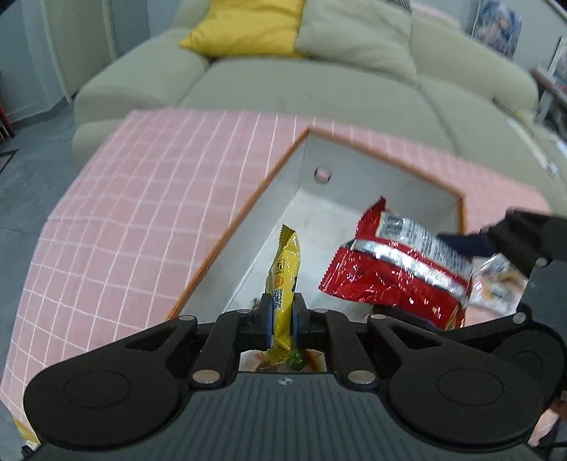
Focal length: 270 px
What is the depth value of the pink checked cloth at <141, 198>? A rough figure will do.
35 centimetres

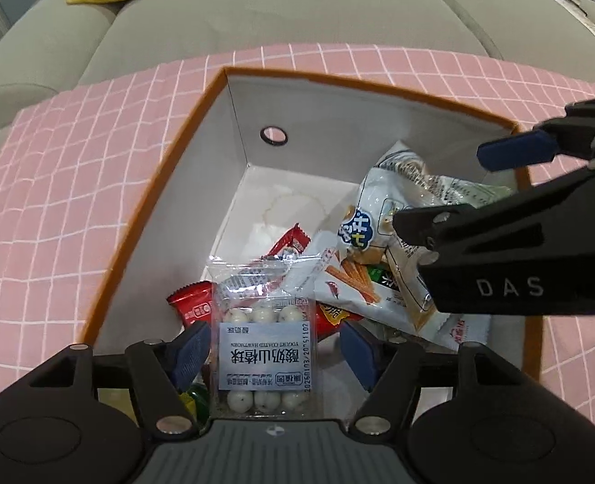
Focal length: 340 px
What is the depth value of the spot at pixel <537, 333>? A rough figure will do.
13 centimetres

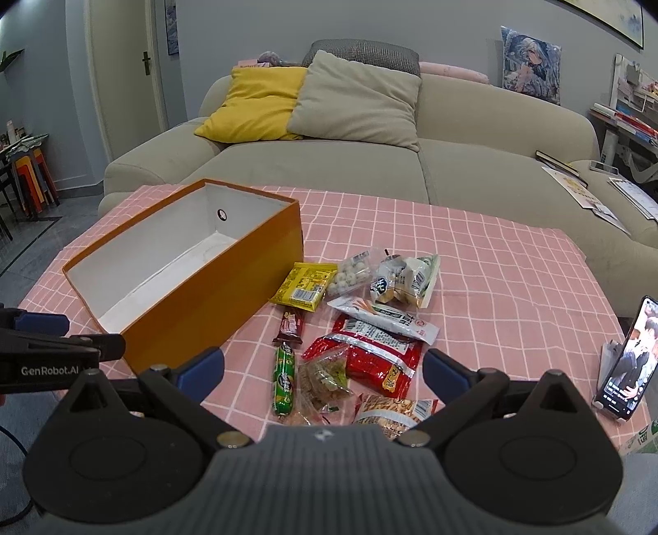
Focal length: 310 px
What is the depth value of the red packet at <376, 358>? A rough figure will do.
32 centimetres

